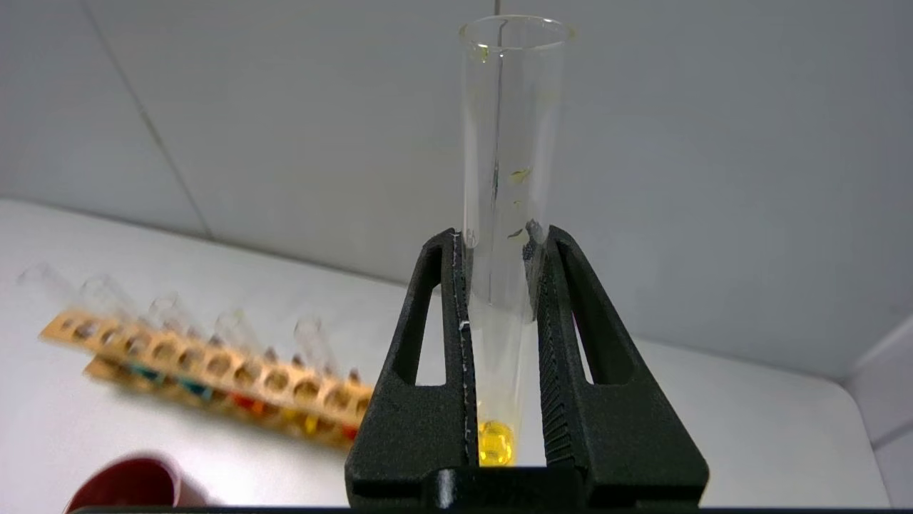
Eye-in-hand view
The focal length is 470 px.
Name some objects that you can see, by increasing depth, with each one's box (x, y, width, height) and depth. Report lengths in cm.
1. red cup: [64, 454, 141, 60]; 37.1 cm
2. wooden test tube rack: [41, 311, 332, 137]; 39.9 cm

